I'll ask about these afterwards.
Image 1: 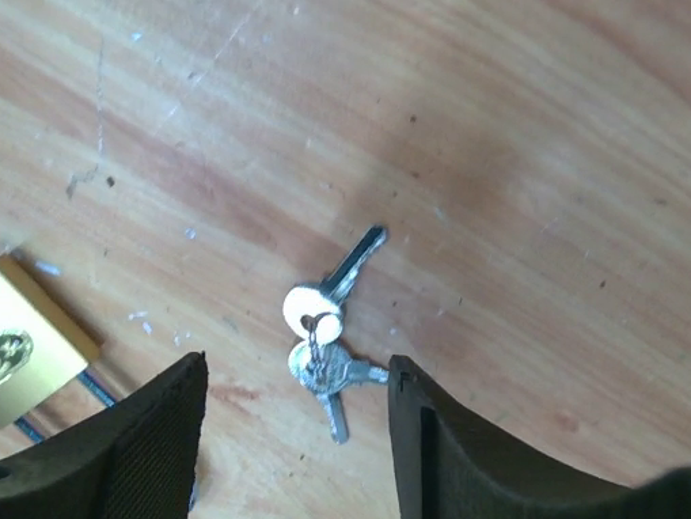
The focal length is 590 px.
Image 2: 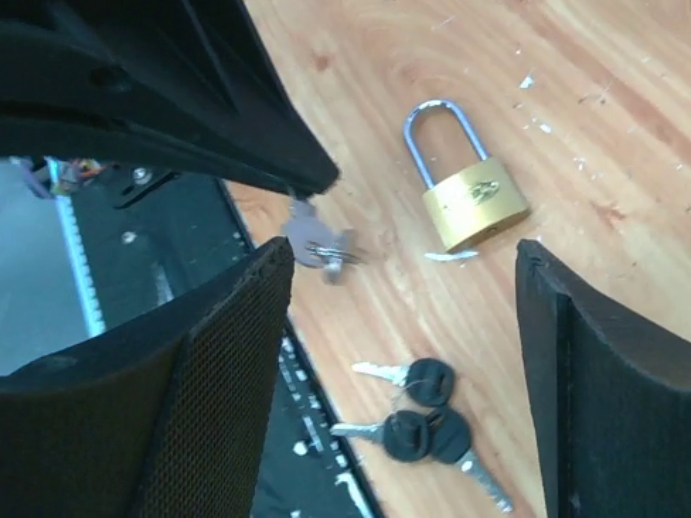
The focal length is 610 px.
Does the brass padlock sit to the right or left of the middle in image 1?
left
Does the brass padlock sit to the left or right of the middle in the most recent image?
right
